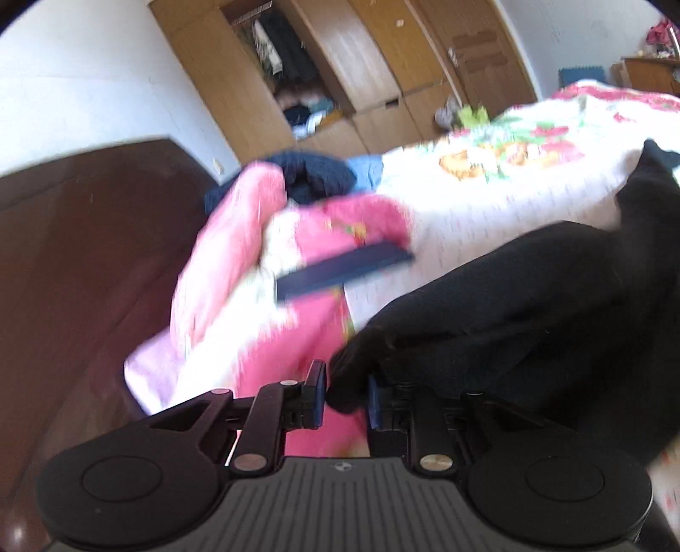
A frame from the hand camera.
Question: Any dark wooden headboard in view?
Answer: yep

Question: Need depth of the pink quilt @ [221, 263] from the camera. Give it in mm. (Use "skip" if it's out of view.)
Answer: 473 millimetres

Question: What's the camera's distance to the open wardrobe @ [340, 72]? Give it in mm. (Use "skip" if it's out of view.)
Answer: 1750 millimetres

